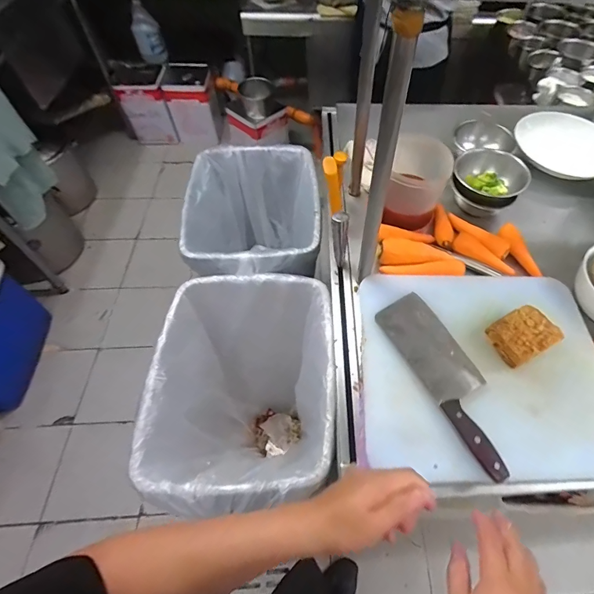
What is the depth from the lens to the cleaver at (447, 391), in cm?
56.1
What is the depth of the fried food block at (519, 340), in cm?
58.8
